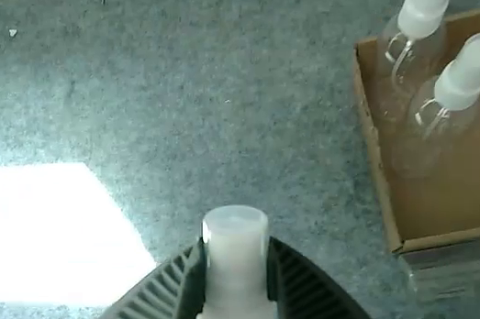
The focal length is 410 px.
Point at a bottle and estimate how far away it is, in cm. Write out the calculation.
Location: (410, 44)
Edge pixels: (378, 52), (439, 60)
Span in the image = √((439 - 378)² + (60 - 52)²) = 62 px
True span ≈ 4.1 cm
Depth = focal length × true span / span in the image = 410 × 4.1 / 62 = 27.1 cm
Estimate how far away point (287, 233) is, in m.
0.34
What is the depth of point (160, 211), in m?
0.37
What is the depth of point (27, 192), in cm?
40.0
